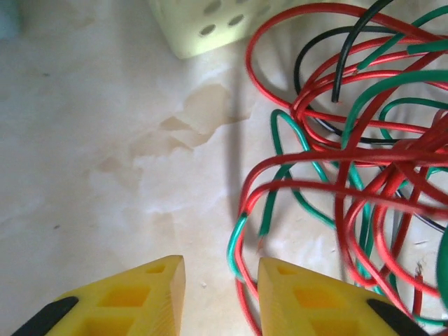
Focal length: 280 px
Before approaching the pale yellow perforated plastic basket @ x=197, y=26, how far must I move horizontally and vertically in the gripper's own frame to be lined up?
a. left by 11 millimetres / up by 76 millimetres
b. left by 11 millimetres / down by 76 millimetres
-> a. left by 11 millimetres / up by 76 millimetres
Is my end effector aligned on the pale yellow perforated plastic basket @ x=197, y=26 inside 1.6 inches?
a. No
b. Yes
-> a. No
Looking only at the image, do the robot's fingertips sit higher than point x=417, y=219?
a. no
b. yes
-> a. no
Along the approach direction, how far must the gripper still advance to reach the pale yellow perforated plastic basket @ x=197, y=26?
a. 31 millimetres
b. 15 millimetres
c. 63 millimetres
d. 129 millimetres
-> c. 63 millimetres
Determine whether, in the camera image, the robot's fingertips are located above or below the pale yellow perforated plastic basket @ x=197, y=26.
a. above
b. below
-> b. below
